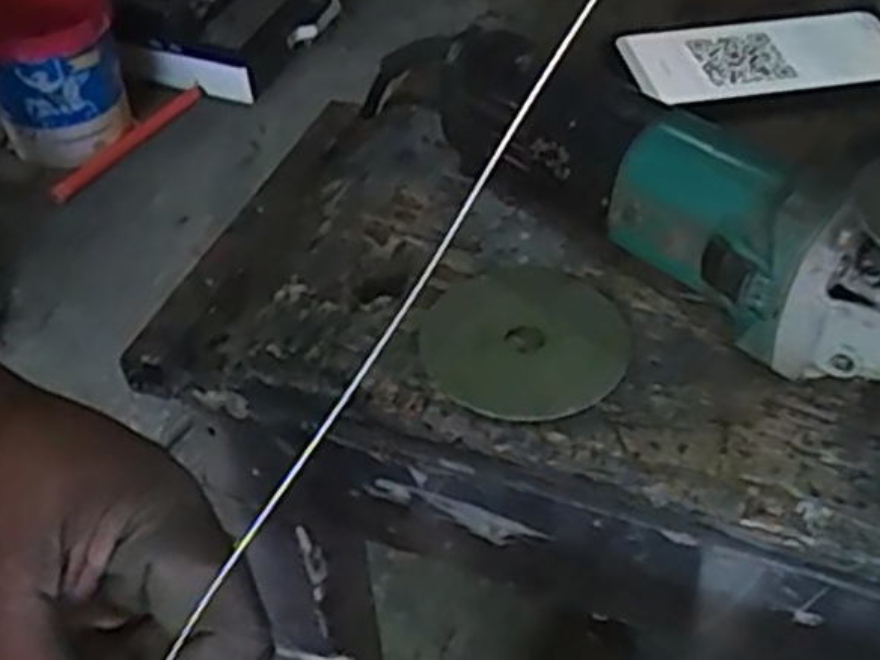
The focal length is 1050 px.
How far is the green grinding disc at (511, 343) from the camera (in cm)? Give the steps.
Endpoints: (417, 340), (631, 340)
Real span ≈ 8.7 cm
Apparent span = 631 − 417 = 214 px
Depth = focal length × real span / apparent span = 1050 × 8.7 / 214 = 42.7 cm
